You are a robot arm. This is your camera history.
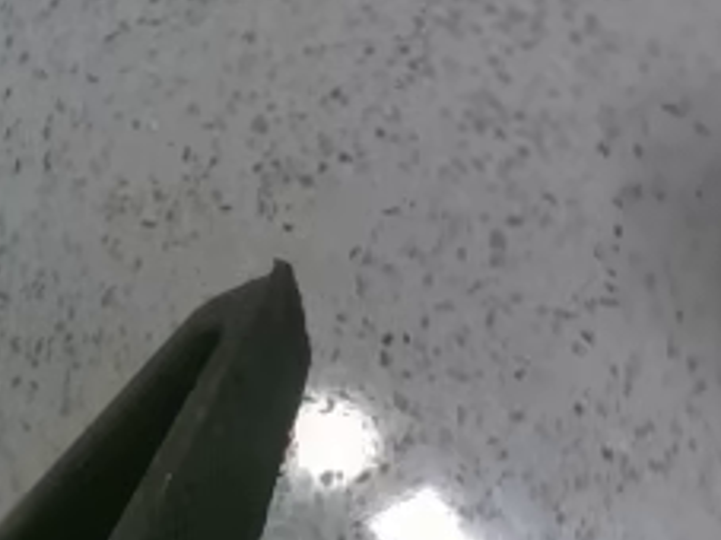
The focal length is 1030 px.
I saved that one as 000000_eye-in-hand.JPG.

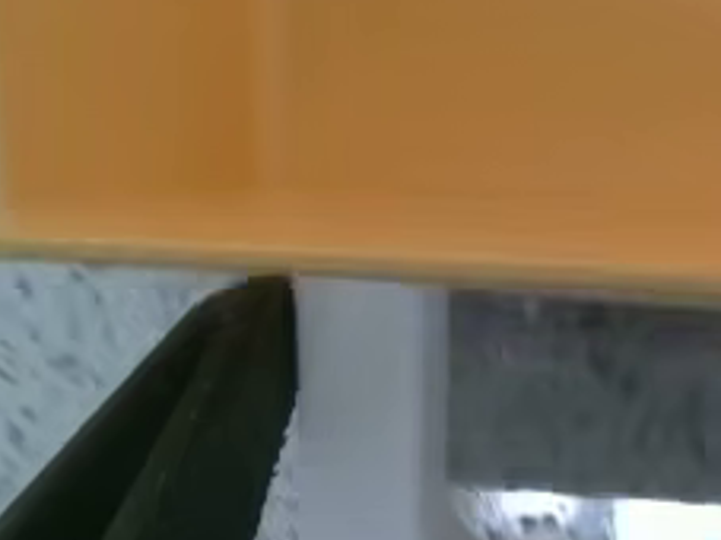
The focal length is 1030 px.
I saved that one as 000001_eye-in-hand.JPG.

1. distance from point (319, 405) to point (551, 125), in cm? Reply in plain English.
The real-world distance between point (319, 405) and point (551, 125) is approximately 4.8 cm.
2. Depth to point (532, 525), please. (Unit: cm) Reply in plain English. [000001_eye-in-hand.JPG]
The photo places point (532, 525) at a depth of 16.0 cm.
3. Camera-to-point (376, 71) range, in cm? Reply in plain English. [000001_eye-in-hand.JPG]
From where the picture was taken, point (376, 71) is about 14.5 cm away.
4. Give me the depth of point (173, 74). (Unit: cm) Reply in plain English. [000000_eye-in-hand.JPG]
Point (173, 74) lies at roughly 29.4 cm from the camera.
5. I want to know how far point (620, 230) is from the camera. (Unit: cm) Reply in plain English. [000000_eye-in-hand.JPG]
Point (620, 230) is at a depth of 25.3 cm.
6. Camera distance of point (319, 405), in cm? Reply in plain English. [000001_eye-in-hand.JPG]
From the lens, point (319, 405) is about 13.5 cm away.
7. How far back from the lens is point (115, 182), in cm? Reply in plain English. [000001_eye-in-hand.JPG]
The depth of point (115, 182) is 11.9 cm.
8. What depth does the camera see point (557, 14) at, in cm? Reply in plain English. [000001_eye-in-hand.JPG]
The distance from the camera to point (557, 14) is 13.9 cm.
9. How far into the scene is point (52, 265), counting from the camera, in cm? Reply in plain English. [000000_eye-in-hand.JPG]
Point (52, 265) appears at a camera distance of 30.1 cm.
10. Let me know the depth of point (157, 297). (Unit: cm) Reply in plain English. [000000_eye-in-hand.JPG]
Relative to the camera, point (157, 297) sits at a depth of 29.1 cm.
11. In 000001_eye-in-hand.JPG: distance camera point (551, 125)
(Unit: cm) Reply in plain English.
Point (551, 125) sits 14.1 cm from the camera.
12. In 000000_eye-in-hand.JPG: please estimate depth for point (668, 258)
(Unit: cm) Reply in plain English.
Looking through the camera, point (668, 258) is about 24.9 cm away.
